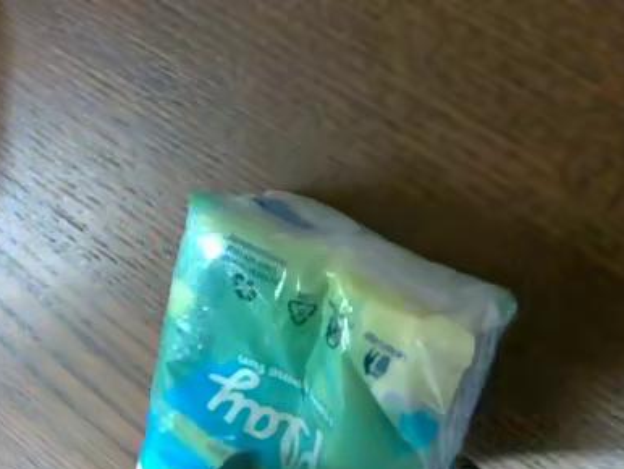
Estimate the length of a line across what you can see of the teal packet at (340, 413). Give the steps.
True size ≈ 5.2 cm
Edge pixels: (161, 341), (453, 459)
Size in the image = √((453 - 161)² + (459 - 341)²) = 315 px
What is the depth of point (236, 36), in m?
0.10
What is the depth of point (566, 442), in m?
0.10
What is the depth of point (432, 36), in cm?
9.0
